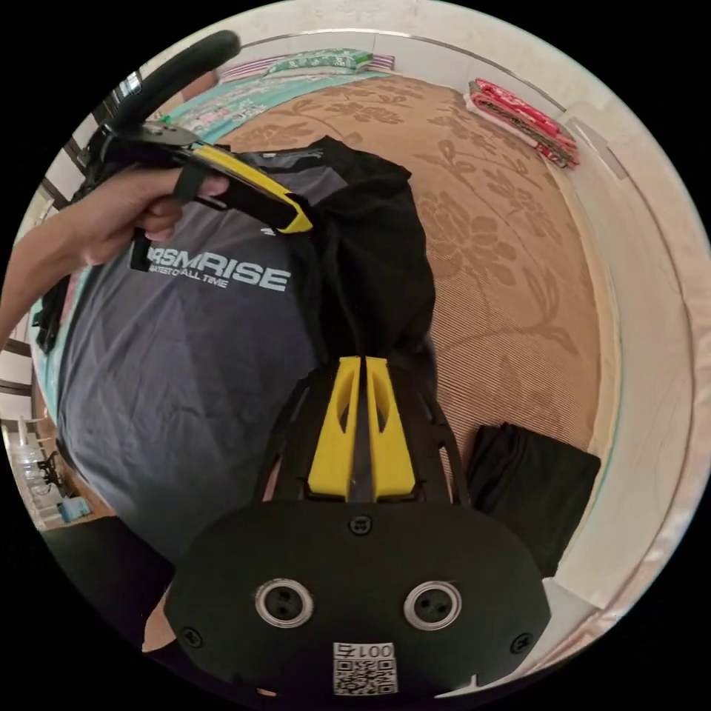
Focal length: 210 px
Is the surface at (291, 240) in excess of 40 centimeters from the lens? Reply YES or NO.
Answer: NO
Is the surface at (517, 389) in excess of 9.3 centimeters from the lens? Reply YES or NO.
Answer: YES
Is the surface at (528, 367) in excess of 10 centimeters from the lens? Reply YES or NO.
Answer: YES
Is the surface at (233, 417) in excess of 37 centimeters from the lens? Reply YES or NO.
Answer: NO
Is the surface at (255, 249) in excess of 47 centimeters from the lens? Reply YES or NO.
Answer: NO
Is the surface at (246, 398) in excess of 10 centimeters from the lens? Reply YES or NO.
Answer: YES
